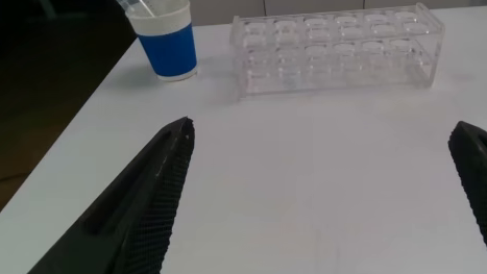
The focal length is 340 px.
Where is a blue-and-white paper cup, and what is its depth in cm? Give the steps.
Position in the image: (163, 30)
Edges: (141, 42), (192, 35)
Size in the image = sqrt((192 - 141)^2 + (42 - 35)^2) = 51 px
Actual size ≈ 6.2 cm
Depth = focal length * actual size / size in the image = 340 * 6.2 / 51 = 41.3 cm
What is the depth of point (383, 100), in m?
0.39
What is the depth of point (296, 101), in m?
0.40
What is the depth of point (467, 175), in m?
0.11
